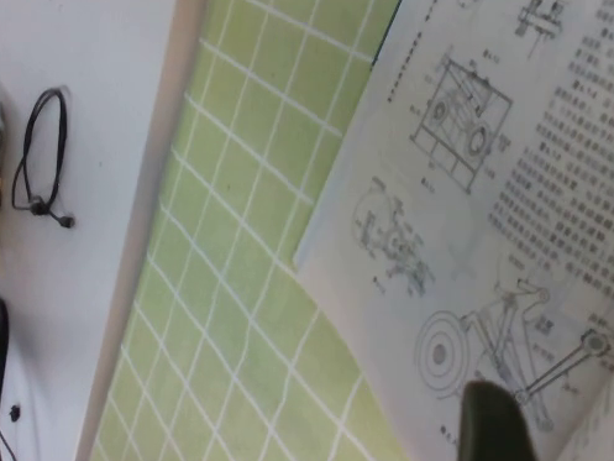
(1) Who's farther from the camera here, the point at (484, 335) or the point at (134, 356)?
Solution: Checking the point at (484, 335) against the point at (134, 356), the farther from the camera turns out to be the point at (134, 356).
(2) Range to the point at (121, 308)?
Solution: The depth of the point at (121, 308) is 62.1 cm.
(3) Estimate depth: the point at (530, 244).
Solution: The picture puts the point at (530, 244) at a depth of 24.9 cm.
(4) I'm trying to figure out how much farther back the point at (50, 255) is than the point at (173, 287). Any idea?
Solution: Compared with the point at (173, 287), the point at (50, 255) is farther from the lens by 22.4 cm.
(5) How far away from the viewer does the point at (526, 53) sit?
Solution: The point at (526, 53) sits 27.7 cm from the camera.
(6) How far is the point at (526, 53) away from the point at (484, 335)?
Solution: The segment joining the point at (526, 53) and the point at (484, 335) has a length of 10.5 cm.
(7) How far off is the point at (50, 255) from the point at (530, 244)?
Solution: The point at (530, 244) and the point at (50, 255) are 61.2 cm apart.
